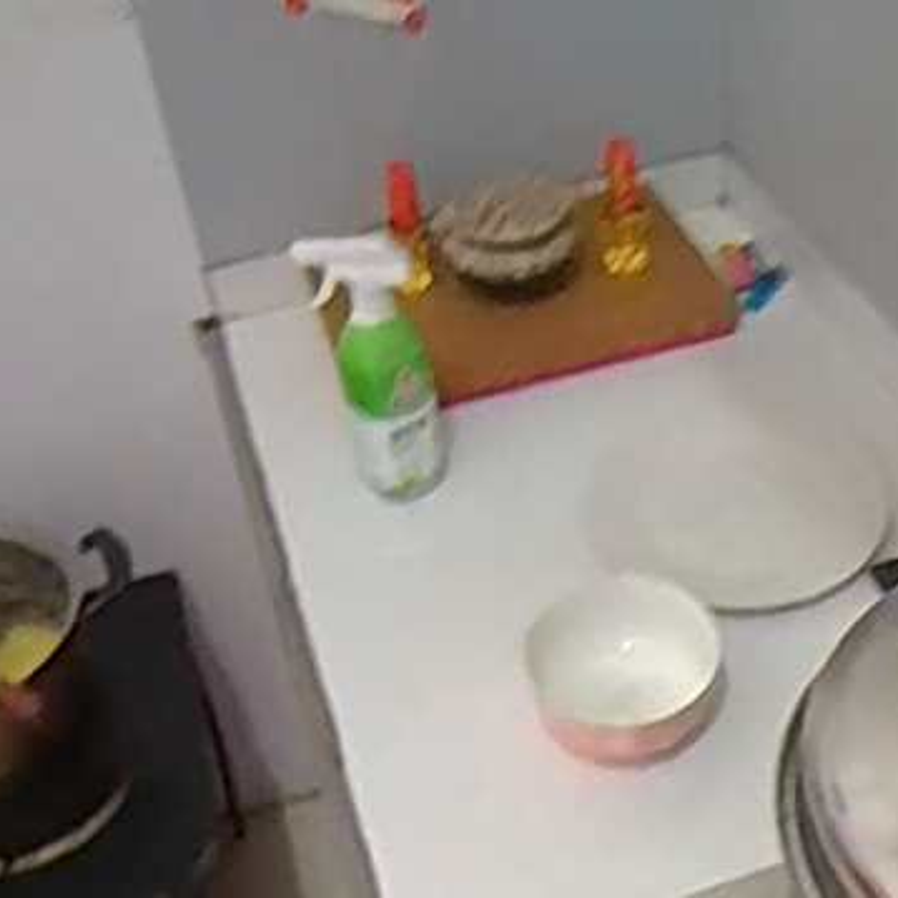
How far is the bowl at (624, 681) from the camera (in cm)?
102.5
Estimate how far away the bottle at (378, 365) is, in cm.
121.1
